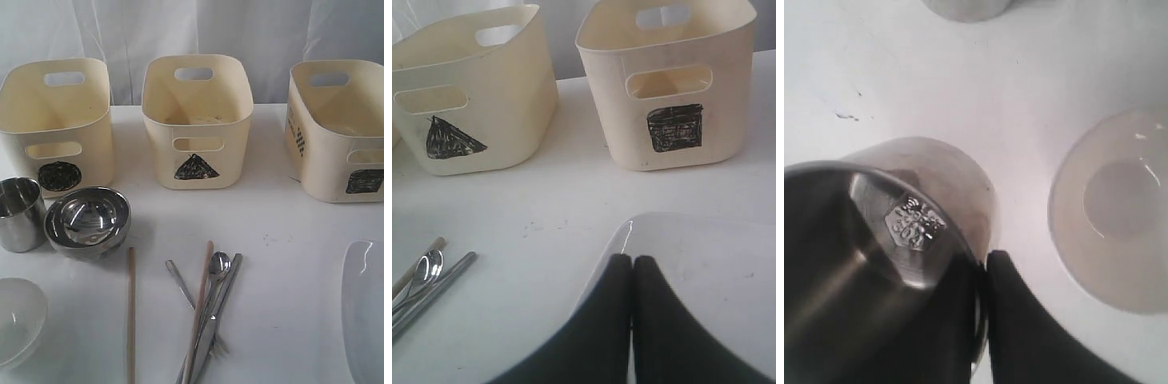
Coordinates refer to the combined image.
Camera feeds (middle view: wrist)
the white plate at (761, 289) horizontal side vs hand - right
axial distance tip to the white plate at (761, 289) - 160 mm
